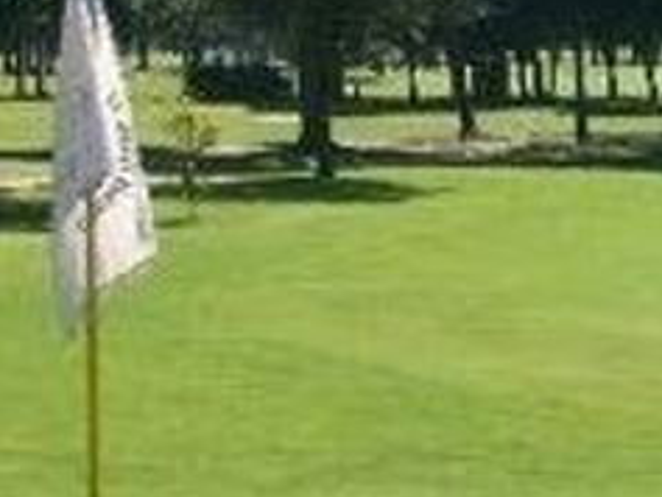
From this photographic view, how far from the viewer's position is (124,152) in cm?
853

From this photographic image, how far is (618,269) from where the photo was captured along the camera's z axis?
51434mm

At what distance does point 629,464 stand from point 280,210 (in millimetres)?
24671

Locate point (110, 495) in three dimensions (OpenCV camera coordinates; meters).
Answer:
(-2.25, 2.52, 34.04)

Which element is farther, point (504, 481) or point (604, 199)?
point (604, 199)

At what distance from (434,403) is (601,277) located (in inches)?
454

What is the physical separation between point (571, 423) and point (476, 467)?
2.71m

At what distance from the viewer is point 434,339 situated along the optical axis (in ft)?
145

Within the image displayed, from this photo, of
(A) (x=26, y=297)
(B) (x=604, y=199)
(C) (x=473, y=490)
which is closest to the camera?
(C) (x=473, y=490)

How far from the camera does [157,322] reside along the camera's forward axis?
4436 cm

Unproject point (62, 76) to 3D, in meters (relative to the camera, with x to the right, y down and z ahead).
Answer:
(-0.68, -0.44, 8.54)

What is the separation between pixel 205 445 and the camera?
3657 cm

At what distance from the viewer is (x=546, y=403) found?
39.4 metres

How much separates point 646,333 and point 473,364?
12.8 ft

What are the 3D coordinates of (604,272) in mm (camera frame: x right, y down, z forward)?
(4176, 362, 51088)

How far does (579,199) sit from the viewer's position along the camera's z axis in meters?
63.1

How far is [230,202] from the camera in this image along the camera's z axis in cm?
6200

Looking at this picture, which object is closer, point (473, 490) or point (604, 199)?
point (473, 490)

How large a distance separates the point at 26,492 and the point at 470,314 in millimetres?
13407

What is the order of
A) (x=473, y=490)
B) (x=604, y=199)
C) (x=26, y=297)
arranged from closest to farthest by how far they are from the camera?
(x=473, y=490)
(x=26, y=297)
(x=604, y=199)

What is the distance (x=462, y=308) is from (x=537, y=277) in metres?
3.40

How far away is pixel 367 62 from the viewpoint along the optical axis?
7928 cm
